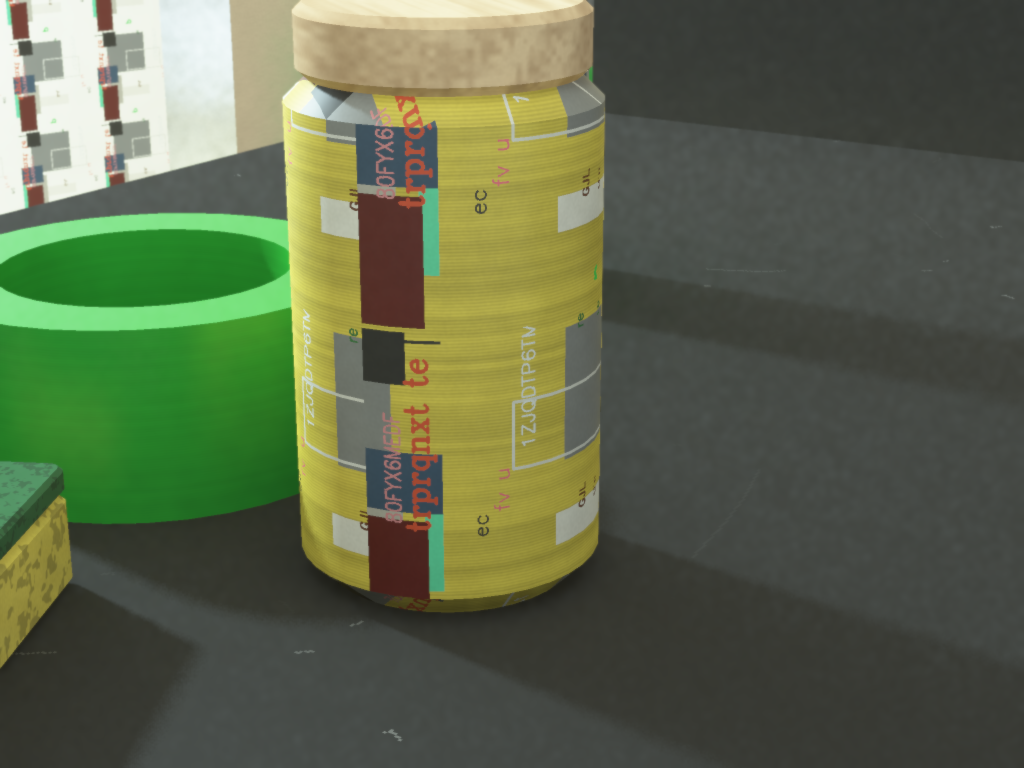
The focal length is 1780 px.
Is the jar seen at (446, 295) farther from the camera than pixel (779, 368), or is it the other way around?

Pixel (779, 368)

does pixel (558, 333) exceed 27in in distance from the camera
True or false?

False

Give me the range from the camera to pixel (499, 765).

~12.6in

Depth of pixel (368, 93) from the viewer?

~13.6in

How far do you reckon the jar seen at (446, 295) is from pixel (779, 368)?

~8.0in

